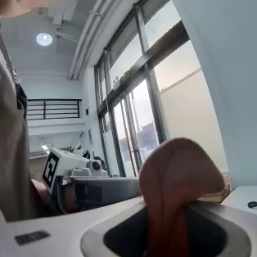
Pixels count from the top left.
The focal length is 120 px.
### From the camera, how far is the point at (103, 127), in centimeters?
405.2 cm.

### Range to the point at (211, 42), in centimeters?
79.6 cm.

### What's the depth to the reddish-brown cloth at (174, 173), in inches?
3.4 in.

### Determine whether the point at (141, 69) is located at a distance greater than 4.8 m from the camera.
Nope.

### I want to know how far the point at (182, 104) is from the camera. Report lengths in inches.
57.8 in.

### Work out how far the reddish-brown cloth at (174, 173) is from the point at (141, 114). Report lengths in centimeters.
216.2 cm.

